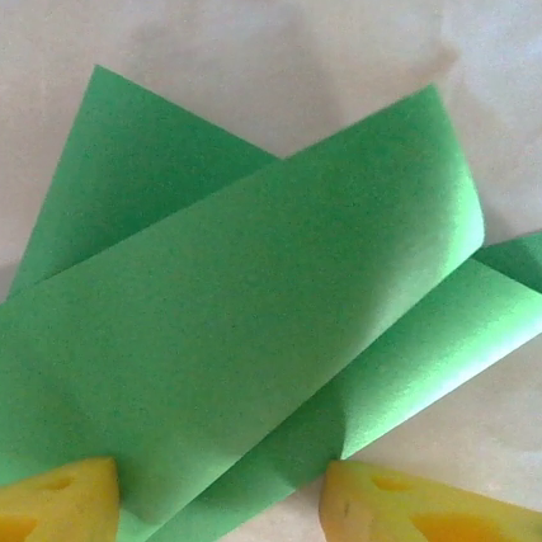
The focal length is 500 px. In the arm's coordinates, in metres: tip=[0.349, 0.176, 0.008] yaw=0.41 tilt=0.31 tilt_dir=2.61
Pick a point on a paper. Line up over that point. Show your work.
Paper: pixel (225, 352)
Spot straight below the gripper: (228, 482)
Error right in the image ≈ 0.002 m
Error up in the image ≈ 0.029 m
Image right, in the arm's axes = (cos(yaw), sin(yaw)) = (cos(0.41), sin(0.41)) = (0.917, 0.399)
Image up, in the arm's axes = (-sin(yaw), cos(yaw)) = (-0.399, 0.917)
Move = error right · image right + error up · image up = 0.002 · (0.917, 0.399) + 0.029 · (-0.399, 0.917) = (-0.010, 0.027) m
Goal = tip + move = (0.349, 0.176) + (-0.010, 0.027) = (0.339, 0.203) m
Distance to move = √((-0.010)² + 0.027²) = 0.029 m
Lined up before moving (within 0.02 m)? 0.029 ≥ 0.02, so no
